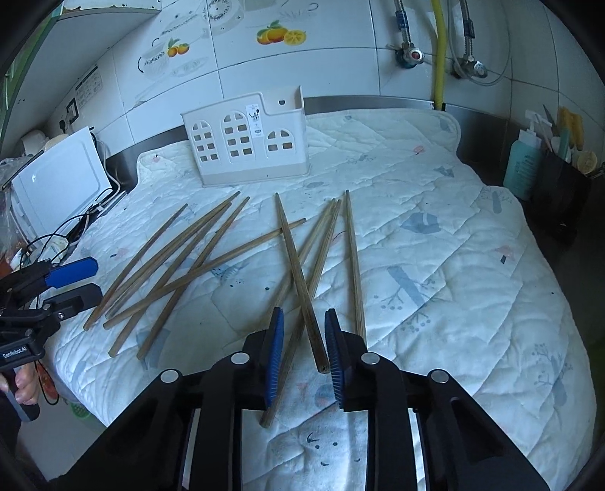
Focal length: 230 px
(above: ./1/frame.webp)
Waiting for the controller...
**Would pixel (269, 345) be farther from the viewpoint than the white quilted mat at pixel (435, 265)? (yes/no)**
No

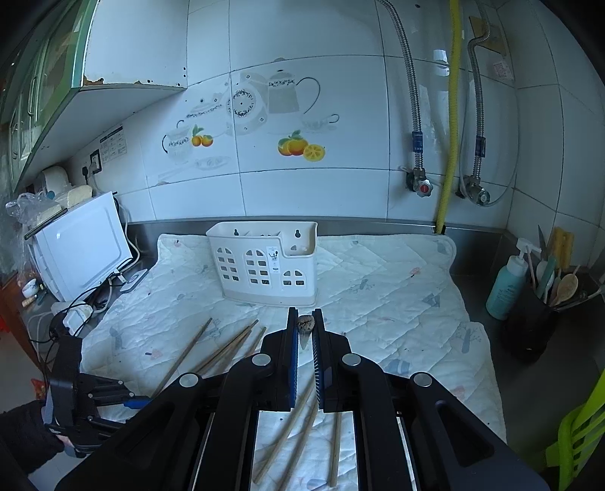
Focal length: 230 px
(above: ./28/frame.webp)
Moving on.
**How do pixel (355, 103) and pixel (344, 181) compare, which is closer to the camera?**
pixel (355, 103)

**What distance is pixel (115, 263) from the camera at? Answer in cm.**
55.3

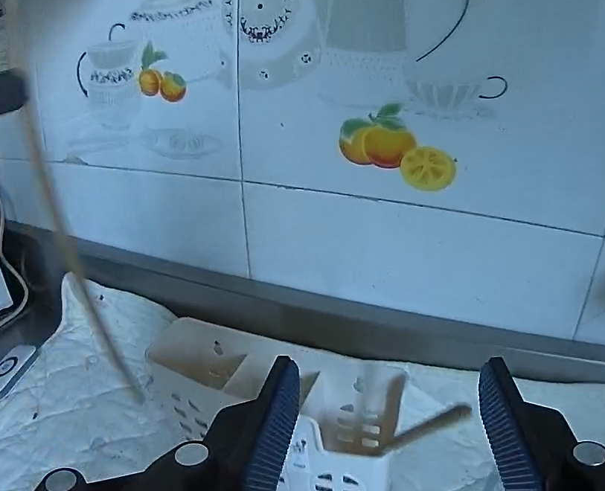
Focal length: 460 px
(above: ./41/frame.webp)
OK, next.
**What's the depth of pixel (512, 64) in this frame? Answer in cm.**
29.2

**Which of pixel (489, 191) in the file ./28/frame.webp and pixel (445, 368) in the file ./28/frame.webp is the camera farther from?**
pixel (489, 191) in the file ./28/frame.webp

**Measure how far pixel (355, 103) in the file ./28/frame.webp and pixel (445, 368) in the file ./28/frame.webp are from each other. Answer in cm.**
48.5

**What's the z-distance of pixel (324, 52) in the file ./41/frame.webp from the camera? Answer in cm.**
35.0

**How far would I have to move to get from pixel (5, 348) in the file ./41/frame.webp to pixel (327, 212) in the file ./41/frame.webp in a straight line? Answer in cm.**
52.5

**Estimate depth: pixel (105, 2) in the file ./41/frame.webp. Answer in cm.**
41.4

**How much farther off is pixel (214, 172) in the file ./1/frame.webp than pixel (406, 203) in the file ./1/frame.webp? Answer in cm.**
10.2

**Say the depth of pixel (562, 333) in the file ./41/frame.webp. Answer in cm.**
36.5

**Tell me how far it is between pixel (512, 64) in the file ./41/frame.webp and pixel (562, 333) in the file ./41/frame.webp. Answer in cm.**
24.4

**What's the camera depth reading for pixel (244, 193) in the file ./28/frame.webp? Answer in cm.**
52.4

